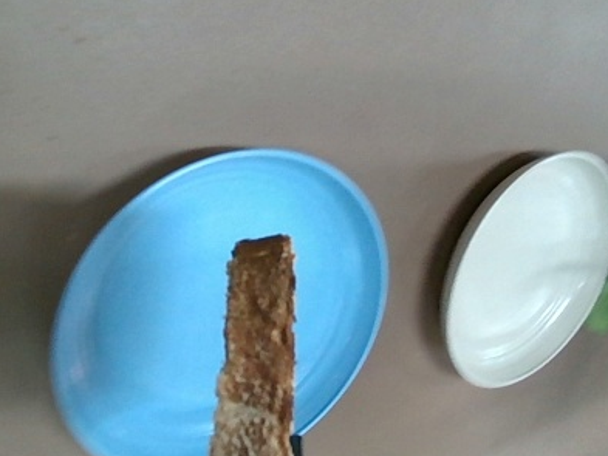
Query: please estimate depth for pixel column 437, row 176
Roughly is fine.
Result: 415 mm
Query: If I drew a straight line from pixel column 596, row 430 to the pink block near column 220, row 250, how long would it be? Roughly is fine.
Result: no pink block visible
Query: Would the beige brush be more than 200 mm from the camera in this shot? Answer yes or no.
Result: no beige brush visible
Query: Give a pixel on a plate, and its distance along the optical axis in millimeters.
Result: column 157, row 347, 327 mm
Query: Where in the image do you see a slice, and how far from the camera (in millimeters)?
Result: column 259, row 393, 127 mm
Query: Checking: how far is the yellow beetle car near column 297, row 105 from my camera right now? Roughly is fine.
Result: not found
